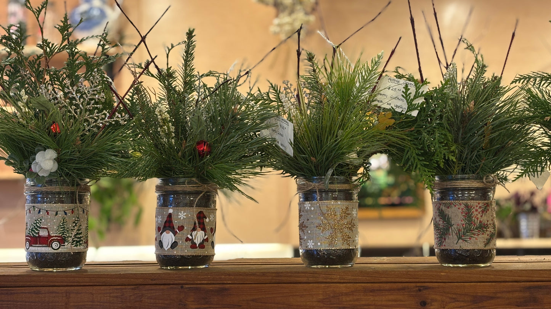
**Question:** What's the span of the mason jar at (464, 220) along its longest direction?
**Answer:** The actual length of the mason jar at (464, 220) is close to 126 millimeters.

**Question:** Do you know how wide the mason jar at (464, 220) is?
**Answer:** The real width of the mason jar at (464, 220) is roughly 86 millimeters.

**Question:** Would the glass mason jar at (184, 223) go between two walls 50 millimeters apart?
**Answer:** No

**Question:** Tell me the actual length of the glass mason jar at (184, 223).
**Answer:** Judging from the image, the glass mason jar at (184, 223) is about 124 millimeters long.

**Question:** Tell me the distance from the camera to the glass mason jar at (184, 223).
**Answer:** The distance between the lens and the glass mason jar at (184, 223) is 1194 millimeters.

